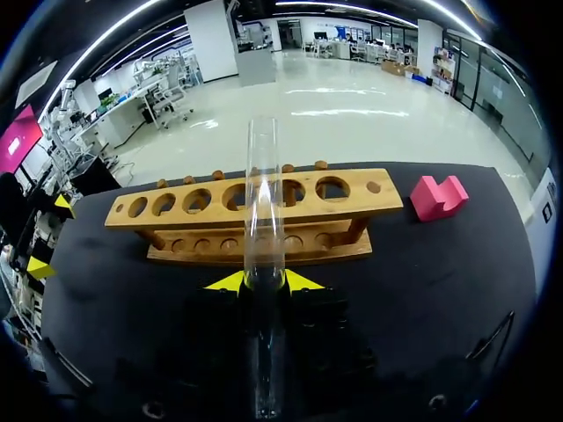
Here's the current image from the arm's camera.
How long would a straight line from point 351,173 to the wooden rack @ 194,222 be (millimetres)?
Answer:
about 106 mm
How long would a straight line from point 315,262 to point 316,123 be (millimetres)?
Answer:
about 2003 mm
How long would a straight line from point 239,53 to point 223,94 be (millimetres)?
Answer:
about 895 mm
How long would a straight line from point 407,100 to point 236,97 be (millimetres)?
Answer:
about 3137 mm
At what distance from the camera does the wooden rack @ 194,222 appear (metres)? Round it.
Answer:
about 0.11 m
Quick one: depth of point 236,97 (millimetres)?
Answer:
about 2716 mm
